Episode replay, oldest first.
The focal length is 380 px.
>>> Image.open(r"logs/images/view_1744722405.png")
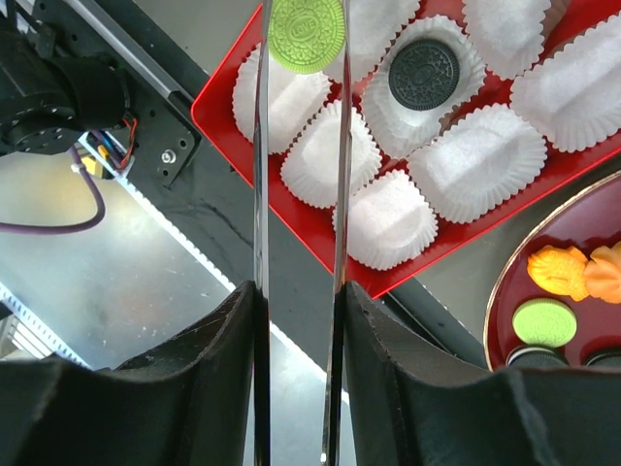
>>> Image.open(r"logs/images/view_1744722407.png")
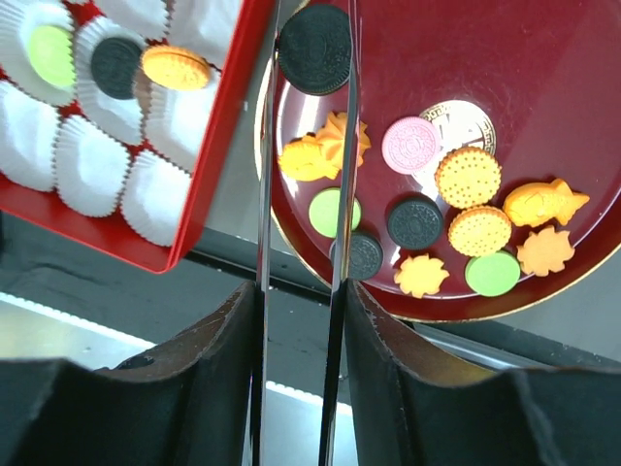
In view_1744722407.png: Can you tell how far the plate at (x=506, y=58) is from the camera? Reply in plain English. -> About 27.4 centimeters.
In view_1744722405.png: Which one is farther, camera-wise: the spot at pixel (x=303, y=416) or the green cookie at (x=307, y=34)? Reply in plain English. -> My answer is the spot at pixel (x=303, y=416).
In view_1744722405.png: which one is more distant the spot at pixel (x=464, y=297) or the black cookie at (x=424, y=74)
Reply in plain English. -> That would be the spot at pixel (x=464, y=297).
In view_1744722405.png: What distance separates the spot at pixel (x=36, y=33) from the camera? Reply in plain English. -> 36.0 centimeters or so.
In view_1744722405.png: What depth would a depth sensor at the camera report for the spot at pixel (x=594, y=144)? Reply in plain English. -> Depth: 22.2 centimeters.
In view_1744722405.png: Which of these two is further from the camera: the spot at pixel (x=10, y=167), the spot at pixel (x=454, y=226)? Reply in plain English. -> the spot at pixel (x=10, y=167)
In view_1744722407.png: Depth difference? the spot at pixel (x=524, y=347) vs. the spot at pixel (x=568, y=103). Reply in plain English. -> The gap is 10.7 centimeters.
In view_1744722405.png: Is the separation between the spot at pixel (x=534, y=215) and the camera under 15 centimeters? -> no
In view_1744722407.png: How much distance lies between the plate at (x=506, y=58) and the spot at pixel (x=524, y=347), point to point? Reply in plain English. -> Roughly 27.9 centimeters in a straight line.
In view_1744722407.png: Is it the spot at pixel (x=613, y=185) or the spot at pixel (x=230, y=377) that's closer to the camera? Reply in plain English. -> Going with the spot at pixel (x=230, y=377).
